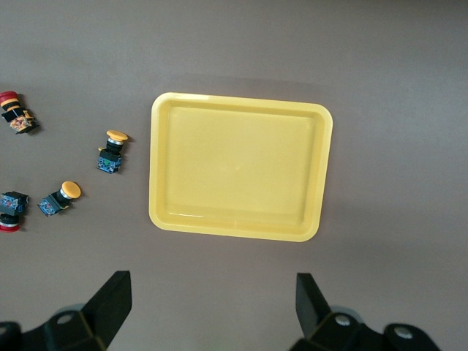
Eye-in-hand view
Is the gripper more to the left than the yellow tray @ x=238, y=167 is?
[A] Yes [B] No

A

how far do the fingers have to go forward to get to the yellow tray
[A] 406 mm [B] 198 mm

A

